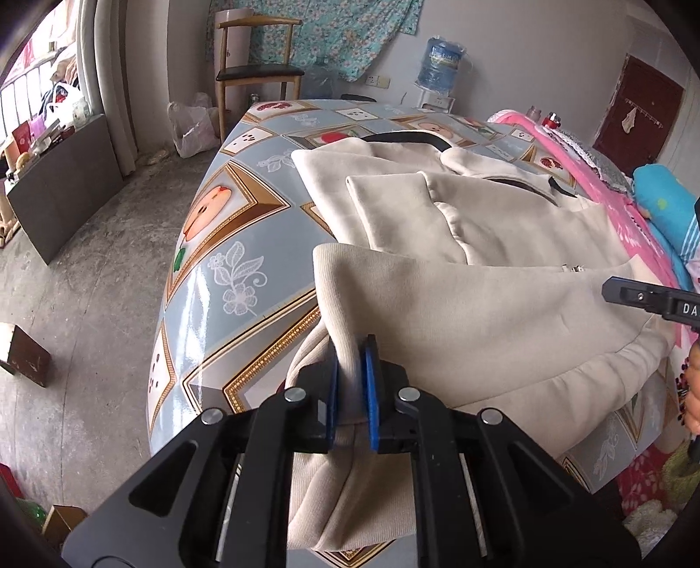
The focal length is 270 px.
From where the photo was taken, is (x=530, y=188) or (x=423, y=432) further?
(x=530, y=188)

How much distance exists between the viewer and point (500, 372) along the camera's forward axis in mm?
131

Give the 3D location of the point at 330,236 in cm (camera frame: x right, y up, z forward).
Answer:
(-1.6, 3.1, 19.8)

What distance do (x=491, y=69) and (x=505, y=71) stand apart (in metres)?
0.135

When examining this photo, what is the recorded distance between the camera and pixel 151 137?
3.461ft

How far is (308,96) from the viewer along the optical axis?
1.416m

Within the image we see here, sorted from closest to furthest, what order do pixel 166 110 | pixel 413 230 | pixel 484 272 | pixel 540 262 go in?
pixel 484 272 → pixel 413 230 → pixel 540 262 → pixel 166 110

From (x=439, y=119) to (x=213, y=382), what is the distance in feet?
1.955

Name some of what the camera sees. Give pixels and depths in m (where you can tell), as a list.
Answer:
- beige jacket [481, 315]: 0.146 m
- wooden chair [258, 74]: 0.887 m
- patterned table [228, 245]: 0.179 m
- water bottle [442, 61]
- dark cabinet [66, 192]
- small box [26, 358]

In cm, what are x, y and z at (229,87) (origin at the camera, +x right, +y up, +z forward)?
(-72.8, 113.6, 118.1)

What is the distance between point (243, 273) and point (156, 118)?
155.9cm

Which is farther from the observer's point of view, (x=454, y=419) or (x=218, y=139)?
(x=218, y=139)

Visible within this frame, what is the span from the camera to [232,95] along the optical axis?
4.053 ft

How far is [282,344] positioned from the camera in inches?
5.50

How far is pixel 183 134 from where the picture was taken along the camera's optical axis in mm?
1040

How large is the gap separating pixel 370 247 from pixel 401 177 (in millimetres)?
91

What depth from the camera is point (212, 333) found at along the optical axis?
13.8 centimetres

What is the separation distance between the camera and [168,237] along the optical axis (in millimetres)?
764
